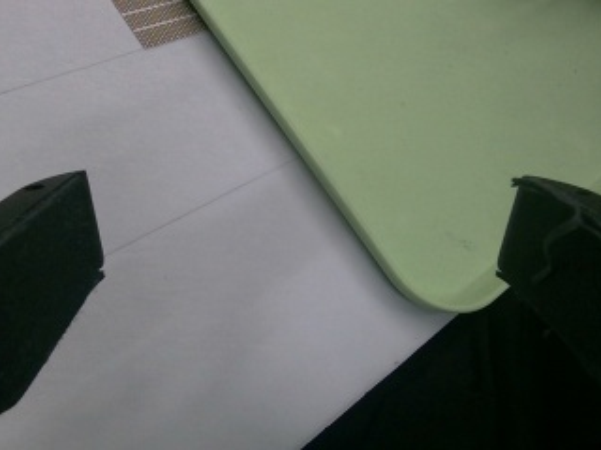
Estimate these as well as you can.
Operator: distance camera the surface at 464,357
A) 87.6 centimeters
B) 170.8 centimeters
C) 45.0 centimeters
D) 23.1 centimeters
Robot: D
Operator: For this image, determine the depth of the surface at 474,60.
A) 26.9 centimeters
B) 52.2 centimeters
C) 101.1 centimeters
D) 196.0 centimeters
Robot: A
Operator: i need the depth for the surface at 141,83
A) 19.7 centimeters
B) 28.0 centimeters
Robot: A
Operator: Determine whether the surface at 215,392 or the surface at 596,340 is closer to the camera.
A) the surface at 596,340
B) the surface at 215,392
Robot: A
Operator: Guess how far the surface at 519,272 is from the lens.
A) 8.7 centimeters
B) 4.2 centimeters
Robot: A
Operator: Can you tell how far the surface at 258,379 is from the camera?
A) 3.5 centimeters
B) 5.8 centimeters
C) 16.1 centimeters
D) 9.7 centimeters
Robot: C
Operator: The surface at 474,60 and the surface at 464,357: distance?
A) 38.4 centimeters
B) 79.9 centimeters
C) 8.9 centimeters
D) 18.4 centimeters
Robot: D
